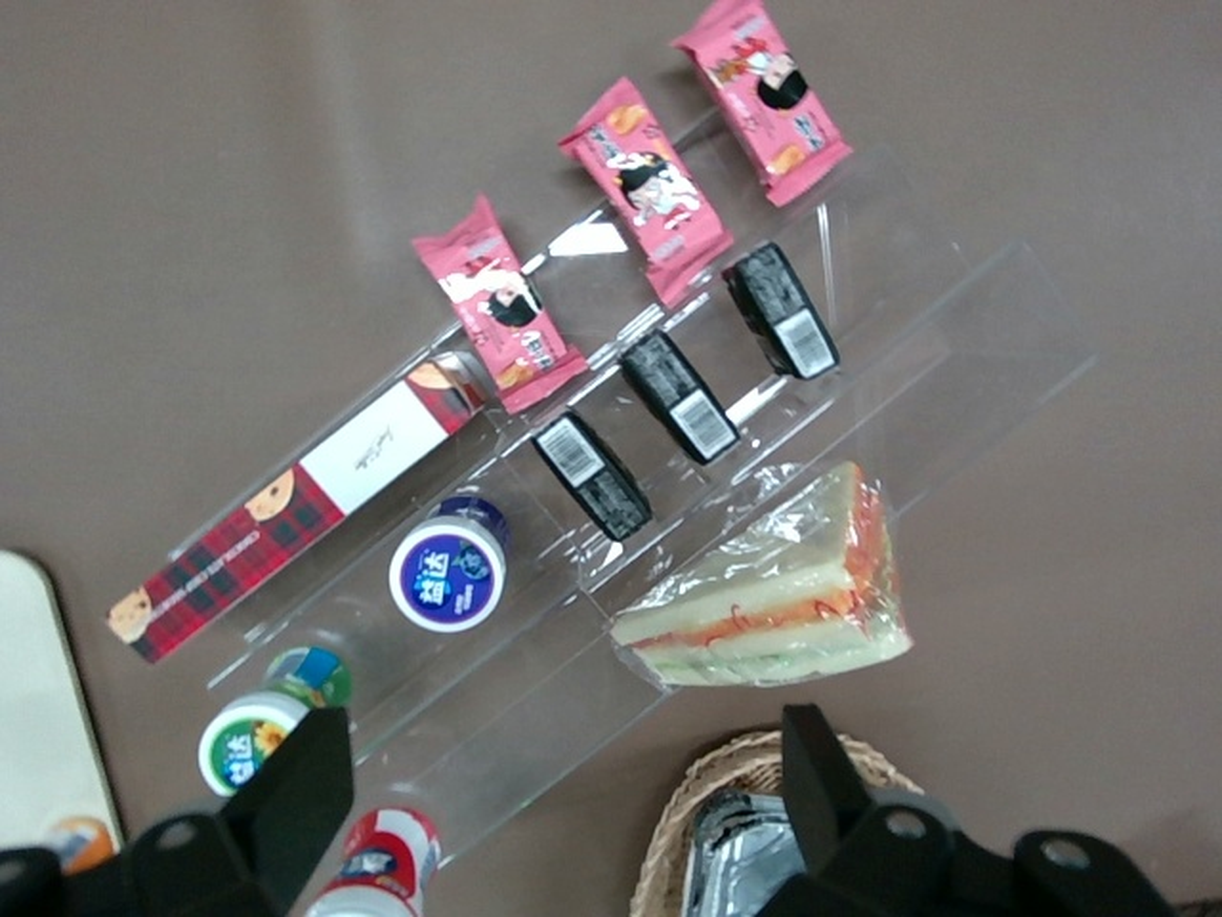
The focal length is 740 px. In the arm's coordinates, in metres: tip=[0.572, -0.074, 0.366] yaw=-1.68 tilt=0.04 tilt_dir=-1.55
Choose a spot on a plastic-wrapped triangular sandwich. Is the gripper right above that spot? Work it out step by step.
Plastic-wrapped triangular sandwich: at (774, 595)
Going straight down, the gripper lands at: (586, 506)
Gap right in the picture ≈ 0.078 m
Gap up in the picture ≈ -0.024 m
Picture right, in the arm's axes = (cos(yaw), sin(yaw)) = (cos(-1.68), sin(-1.68)) = (-0.109, -0.994)
Picture up, in the arm's axes = (-sin(yaw), cos(yaw)) = (0.994, -0.109)
Move = gap right × picture right + gap up × picture up = 0.078 × (-0.109, -0.994) + (-0.024) × (0.994, -0.109) = (-0.032, -0.075) m
New position = tip + move = (0.572, -0.074) + (-0.032, -0.075) = (0.540, -0.149) m
Length of the move = √((-0.032)² + (-0.075)²) = 0.082 m
Lined up (within 0.02 m)? 0.082 ≥ 0.02, so no
